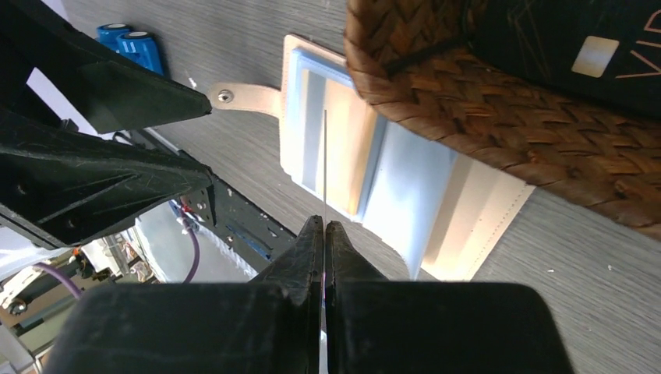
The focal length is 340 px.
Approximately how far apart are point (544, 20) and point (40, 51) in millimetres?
232

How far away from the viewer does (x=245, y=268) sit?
1.409 feet

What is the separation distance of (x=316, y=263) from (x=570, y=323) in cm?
15.3

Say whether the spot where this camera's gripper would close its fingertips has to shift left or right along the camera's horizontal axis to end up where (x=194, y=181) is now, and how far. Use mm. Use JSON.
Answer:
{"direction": "left", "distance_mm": 72}

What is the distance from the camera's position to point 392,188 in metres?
0.196

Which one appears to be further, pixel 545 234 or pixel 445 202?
pixel 445 202

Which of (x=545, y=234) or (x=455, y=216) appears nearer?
(x=545, y=234)

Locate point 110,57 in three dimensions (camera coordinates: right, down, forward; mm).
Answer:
(-125, -74, 188)

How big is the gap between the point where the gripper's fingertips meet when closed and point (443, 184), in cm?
6.8

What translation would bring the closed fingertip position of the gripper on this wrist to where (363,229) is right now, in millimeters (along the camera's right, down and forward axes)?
(26, 13, 93)

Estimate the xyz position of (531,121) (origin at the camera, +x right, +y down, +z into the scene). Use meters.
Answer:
(0.056, -0.019, 0.093)

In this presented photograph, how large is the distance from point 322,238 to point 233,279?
0.406 m

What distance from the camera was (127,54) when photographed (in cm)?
32.0

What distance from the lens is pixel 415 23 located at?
0.341 feet

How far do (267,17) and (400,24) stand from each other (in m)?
0.143

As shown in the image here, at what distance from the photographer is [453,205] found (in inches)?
7.15

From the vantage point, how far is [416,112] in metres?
0.086

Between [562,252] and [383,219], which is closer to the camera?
[562,252]

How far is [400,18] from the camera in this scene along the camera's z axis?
0.096 metres

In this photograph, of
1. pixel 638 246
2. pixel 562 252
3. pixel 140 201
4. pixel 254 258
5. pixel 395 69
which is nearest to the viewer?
pixel 395 69

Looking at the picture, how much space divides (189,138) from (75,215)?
0.711ft

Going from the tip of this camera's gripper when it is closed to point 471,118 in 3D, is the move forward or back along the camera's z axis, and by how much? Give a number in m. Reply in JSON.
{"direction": "back", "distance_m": 0.061}

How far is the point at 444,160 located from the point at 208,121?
0.797ft

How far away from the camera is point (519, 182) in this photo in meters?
0.152

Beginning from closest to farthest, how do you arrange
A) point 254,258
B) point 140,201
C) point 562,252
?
point 562,252 < point 140,201 < point 254,258

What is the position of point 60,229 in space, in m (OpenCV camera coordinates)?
(-0.137, 0.021, 0.168)

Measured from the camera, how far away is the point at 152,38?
1.043 ft
